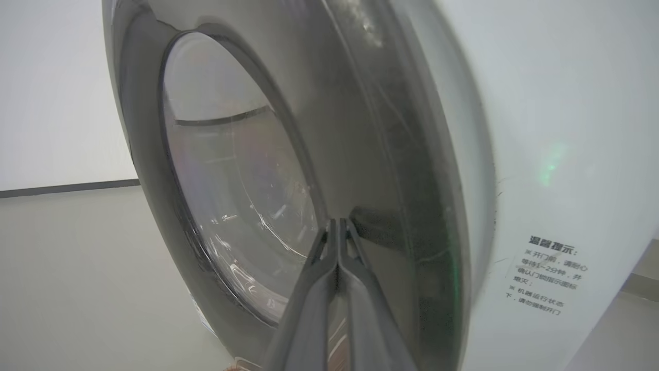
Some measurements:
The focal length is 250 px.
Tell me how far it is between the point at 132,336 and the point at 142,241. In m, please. 0.448 m
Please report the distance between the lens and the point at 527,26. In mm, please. 107 mm
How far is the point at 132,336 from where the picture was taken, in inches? 24.1 in
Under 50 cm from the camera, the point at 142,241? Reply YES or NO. NO
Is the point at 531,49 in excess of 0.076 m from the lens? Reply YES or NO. YES
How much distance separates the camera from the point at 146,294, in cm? 73.6 cm
